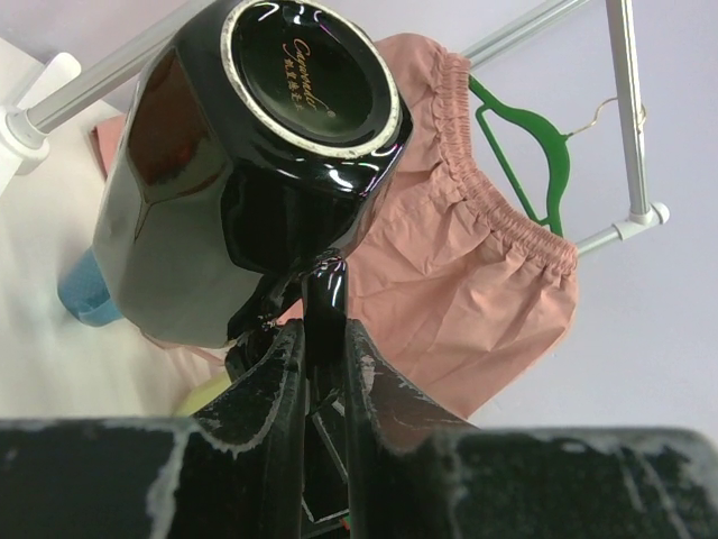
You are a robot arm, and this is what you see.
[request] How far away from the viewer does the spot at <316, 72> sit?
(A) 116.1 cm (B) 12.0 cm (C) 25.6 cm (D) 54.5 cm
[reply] B
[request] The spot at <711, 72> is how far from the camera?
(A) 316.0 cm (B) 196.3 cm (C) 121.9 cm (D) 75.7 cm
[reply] D
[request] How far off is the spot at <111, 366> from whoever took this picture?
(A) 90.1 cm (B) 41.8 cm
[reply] B
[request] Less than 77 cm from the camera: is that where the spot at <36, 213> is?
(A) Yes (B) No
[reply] A
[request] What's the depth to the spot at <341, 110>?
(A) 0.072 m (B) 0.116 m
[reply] B
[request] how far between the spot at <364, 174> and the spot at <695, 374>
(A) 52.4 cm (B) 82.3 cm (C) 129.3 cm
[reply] B
